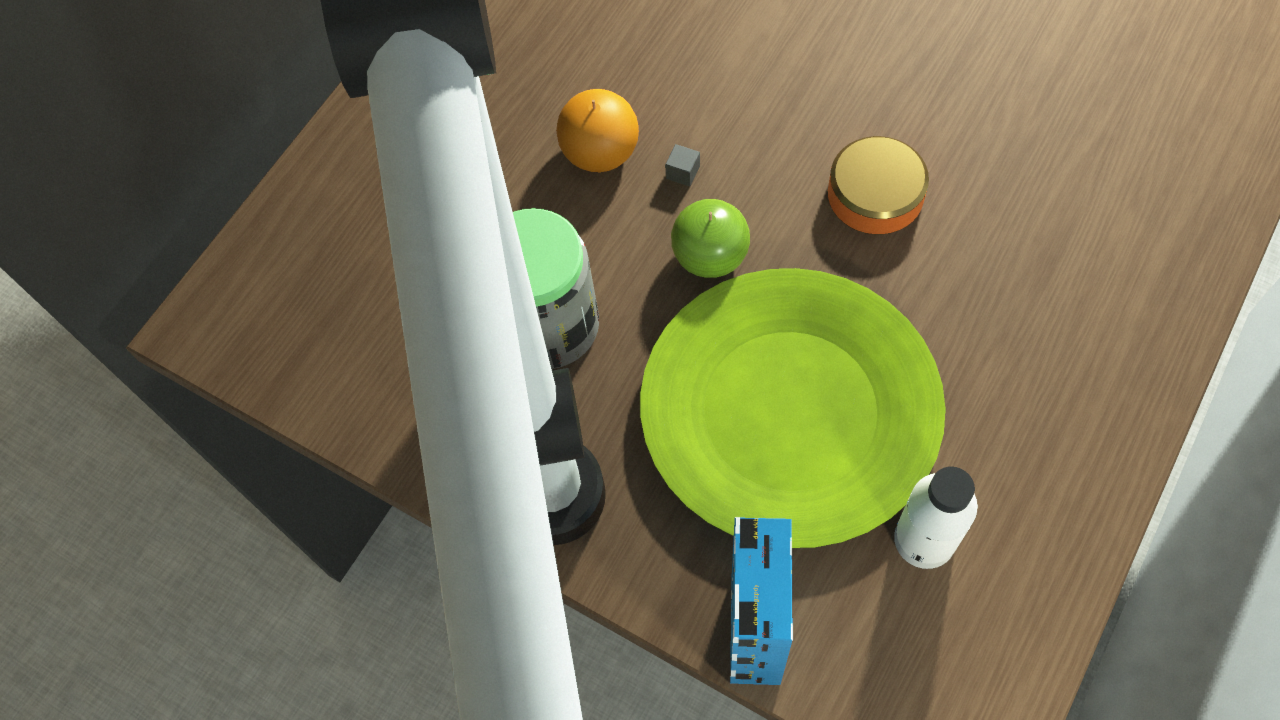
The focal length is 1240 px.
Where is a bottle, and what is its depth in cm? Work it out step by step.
Position in the image: (936, 518)
Opposite edges: (908, 499), (964, 534)
Span in the image = √((964 − 908)² + (534 − 499)²) = 66 px
Physical span ≈ 4.6 cm
Distance from the camera = focal length × physical span / span in the image = 1240 × 4.6 / 66 = 86.4 cm
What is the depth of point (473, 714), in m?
0.485
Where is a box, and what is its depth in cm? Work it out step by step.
Position in the image: (761, 600)
Opposite edges: (731, 601), (791, 601)
Span in the image = 791 − 731 = 60 px
Physical span ≈ 3.9 cm
Distance from the camera = focal length × physical span / span in the image = 1240 × 3.9 / 60 = 80.6 cm
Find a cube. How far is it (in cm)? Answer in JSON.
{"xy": [682, 165], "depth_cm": 110.6}
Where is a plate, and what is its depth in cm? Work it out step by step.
Position in the image: (793, 405)
Opposite edges: (643, 376), (942, 437)
Span in the image = √((942 − 643)² + (437 − 376)²) = 305 px
Physical span ≈ 24.5 cm
Distance from the camera = focal length × physical span / span in the image = 1240 × 24.5 / 305 = 99.6 cm
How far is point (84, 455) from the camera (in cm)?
197.5
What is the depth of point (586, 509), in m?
0.964
